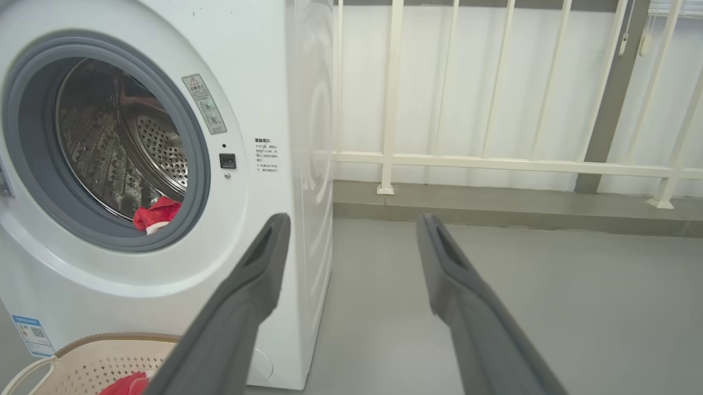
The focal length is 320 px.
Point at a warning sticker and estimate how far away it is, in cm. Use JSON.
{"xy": [194, 84], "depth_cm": 41.9}
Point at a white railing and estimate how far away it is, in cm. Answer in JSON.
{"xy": [672, 172], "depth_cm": 115.4}
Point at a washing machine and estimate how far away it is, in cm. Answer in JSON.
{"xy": [130, 49], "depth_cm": 41.4}
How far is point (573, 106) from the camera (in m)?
1.222
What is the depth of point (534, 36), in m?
1.141
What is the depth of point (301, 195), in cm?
49.2
